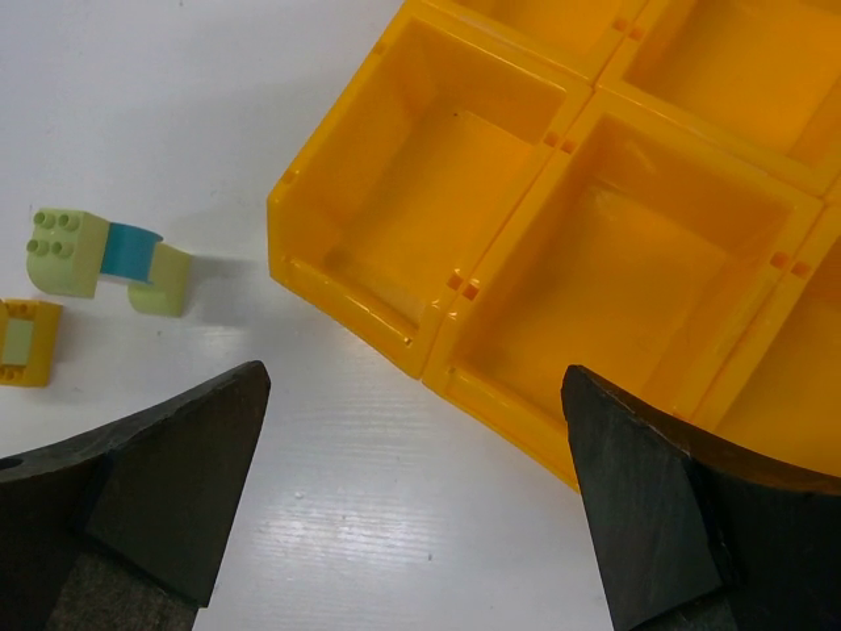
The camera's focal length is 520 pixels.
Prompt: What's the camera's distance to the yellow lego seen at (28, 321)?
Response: about 36.5 centimeters

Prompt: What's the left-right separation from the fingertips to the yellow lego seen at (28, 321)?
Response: left 28.4 centimeters

